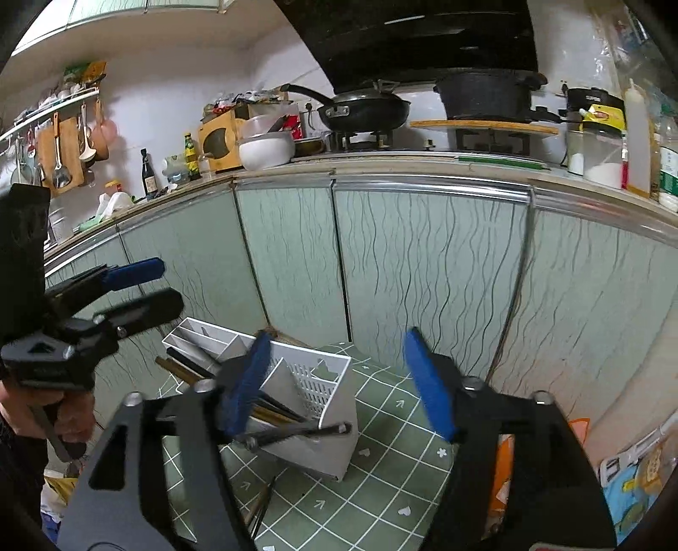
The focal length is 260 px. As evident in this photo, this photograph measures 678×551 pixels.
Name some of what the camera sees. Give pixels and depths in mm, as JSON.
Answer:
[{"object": "green floor mat", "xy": [381, 479], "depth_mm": 256}]

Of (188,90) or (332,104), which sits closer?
(332,104)

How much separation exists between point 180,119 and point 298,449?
150.8 centimetres

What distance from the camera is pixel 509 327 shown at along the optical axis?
1.499ft

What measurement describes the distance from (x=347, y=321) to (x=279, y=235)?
0.34m

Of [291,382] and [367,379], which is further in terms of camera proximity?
[367,379]

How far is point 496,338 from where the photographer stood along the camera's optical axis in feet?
1.63

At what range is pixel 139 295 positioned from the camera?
2.108ft

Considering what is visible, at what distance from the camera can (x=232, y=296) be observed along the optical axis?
958mm

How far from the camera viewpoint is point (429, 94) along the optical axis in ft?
2.68

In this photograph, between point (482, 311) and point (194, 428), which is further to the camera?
point (482, 311)

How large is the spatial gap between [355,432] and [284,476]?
120mm

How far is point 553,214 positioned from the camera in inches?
12.61

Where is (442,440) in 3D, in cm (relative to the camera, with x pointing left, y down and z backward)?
(-15.1, 24.2, -29.1)

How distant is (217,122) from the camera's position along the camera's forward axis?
1.01 m

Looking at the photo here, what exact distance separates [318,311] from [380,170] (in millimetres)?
514

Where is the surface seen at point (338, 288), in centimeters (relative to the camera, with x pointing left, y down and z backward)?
(-0.4, 4.9, -75.0)

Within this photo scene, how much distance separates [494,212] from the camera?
40.4 cm
